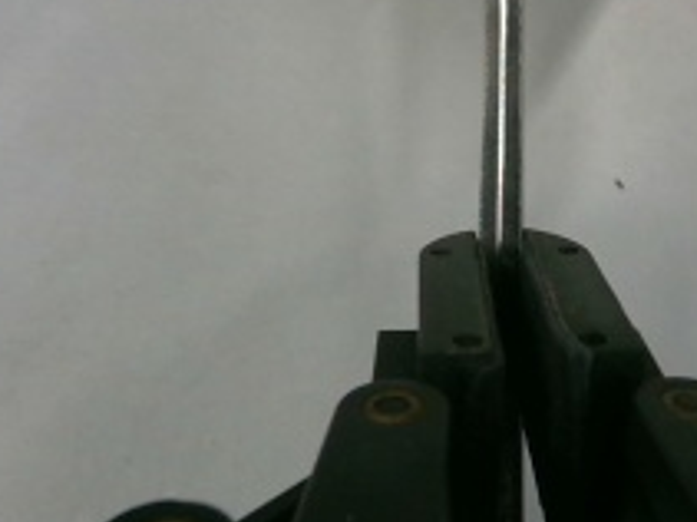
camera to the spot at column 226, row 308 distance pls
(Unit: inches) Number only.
5.3
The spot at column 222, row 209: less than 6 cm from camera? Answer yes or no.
No.
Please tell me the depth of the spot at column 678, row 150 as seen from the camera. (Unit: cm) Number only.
12.6
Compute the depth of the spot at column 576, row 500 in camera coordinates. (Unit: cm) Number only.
6.8
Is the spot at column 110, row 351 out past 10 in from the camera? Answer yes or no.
No.
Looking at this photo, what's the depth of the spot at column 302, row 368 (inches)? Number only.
5.2
